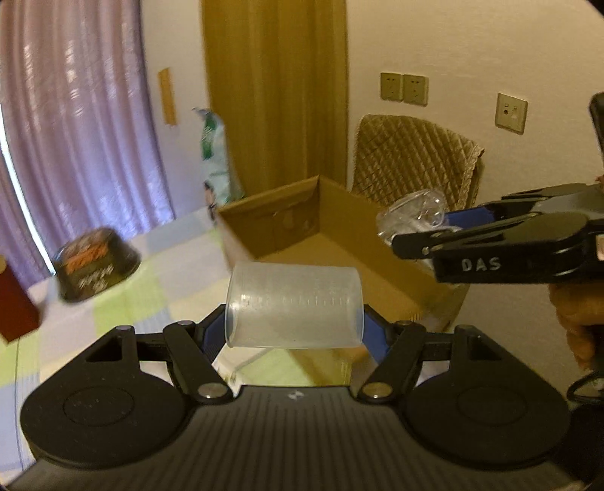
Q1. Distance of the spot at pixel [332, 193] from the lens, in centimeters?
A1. ~51 cm

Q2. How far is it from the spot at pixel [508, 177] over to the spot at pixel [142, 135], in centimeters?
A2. ~151 cm

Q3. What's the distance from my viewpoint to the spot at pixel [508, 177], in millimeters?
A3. ~573 mm

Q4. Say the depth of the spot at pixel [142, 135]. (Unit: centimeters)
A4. ~119 cm

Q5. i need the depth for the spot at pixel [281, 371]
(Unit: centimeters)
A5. ~34 cm

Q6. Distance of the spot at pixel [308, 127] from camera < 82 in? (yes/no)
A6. yes

